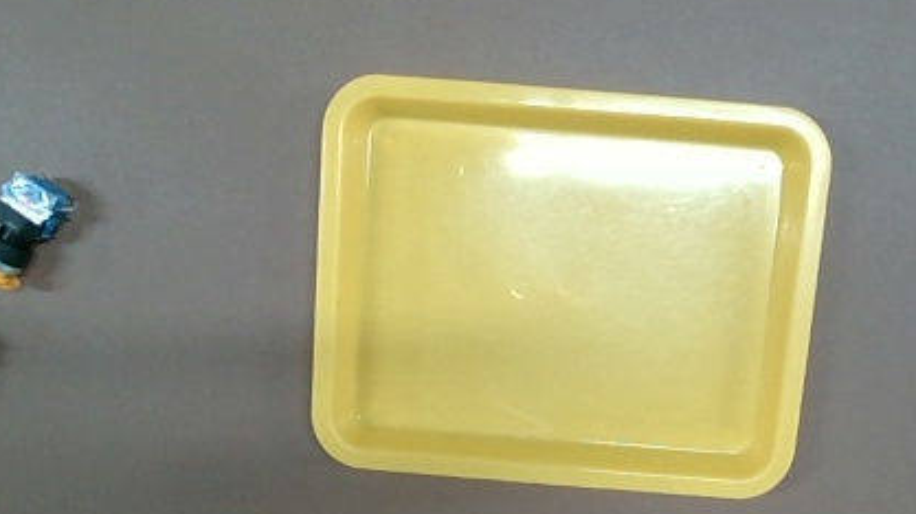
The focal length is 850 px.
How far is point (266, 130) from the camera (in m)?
0.584
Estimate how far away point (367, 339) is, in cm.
60.5
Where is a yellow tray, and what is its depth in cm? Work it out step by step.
Position in the image: (567, 277)
Opposite edges: (320, 268), (810, 306)
Size in pixels = √((810 − 320)² + (306 − 268)²) = 491 px
Real size ≈ 33.0 cm
Distance = focal length × real size ÷ size in pixels = 850 × 33.0 ÷ 491 = 57.1 cm
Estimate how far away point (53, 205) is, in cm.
56.8
